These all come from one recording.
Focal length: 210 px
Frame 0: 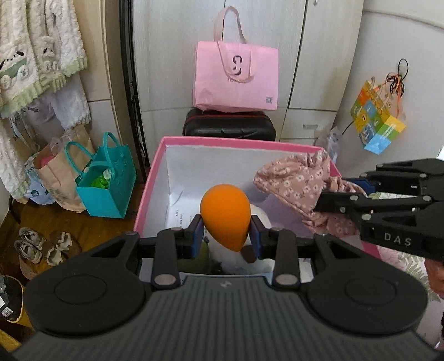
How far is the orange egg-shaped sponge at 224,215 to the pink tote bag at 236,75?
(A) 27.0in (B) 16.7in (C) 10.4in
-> (A)
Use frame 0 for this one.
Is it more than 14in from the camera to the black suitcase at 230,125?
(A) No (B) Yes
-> (B)
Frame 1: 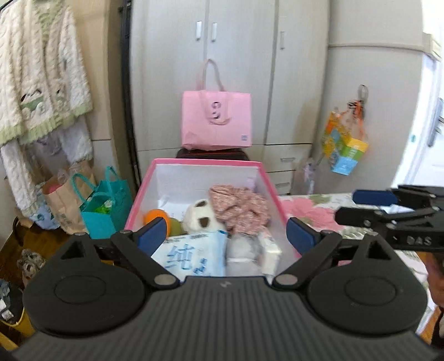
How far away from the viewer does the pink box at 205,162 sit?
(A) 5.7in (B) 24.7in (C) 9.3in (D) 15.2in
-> (D)
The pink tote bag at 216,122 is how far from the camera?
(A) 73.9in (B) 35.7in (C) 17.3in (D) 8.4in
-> (B)
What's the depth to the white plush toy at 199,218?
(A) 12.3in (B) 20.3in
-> (A)
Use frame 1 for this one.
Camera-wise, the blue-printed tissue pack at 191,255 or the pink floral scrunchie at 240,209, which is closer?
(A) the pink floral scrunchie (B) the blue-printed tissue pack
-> (B)
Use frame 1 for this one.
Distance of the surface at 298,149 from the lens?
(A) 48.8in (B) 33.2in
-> (A)
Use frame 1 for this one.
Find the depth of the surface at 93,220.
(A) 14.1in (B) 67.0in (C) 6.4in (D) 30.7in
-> (D)
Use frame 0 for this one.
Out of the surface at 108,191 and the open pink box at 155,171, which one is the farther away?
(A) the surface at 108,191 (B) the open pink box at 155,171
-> (A)
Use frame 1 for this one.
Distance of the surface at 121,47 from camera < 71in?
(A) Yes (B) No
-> (A)
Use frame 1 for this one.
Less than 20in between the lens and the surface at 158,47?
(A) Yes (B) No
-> (B)
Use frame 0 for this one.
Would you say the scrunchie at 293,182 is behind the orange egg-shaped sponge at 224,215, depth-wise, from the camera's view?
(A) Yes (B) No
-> (A)
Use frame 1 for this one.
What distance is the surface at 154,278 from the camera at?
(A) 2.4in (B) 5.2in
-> (A)
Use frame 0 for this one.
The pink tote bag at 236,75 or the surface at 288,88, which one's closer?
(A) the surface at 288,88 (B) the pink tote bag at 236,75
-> (B)
